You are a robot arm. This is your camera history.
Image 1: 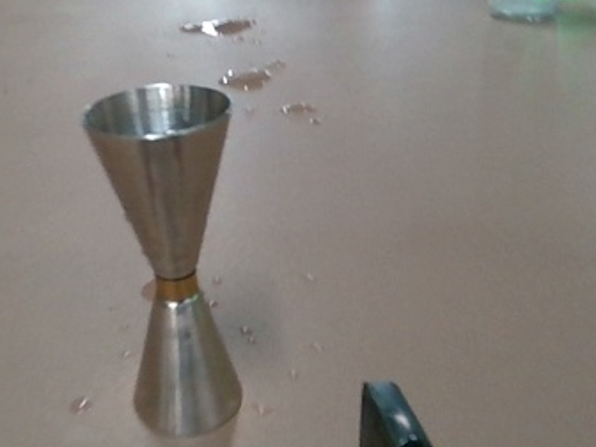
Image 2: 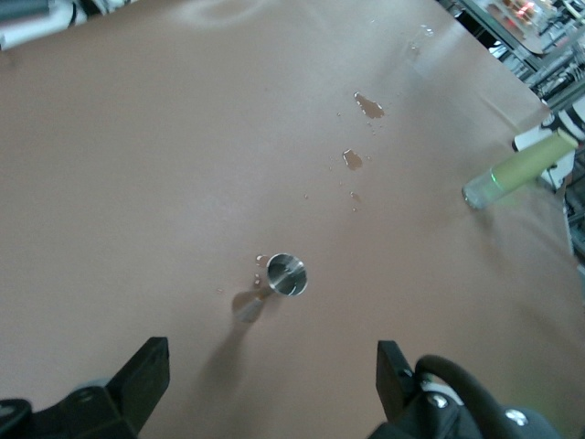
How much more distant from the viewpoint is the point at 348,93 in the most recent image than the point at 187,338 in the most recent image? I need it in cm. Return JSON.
{"answer_cm": 43.7}
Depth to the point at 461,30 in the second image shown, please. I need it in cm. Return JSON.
{"answer_cm": 157.7}
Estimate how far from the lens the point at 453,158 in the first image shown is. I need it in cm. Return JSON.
{"answer_cm": 45.8}
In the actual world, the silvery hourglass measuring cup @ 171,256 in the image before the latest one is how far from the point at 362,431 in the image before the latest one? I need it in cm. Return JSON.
{"answer_cm": 9.4}
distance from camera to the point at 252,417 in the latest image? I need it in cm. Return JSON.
{"answer_cm": 39.9}
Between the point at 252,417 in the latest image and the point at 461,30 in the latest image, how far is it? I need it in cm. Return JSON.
{"answer_cm": 178.7}
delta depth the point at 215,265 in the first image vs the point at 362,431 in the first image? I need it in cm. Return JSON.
{"answer_cm": 18.9}
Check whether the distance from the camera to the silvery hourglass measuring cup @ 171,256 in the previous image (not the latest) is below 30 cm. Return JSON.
{"answer": true}
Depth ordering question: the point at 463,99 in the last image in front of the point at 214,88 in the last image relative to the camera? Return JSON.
{"answer": false}
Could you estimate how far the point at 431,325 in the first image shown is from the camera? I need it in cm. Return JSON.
{"answer_cm": 30.6}
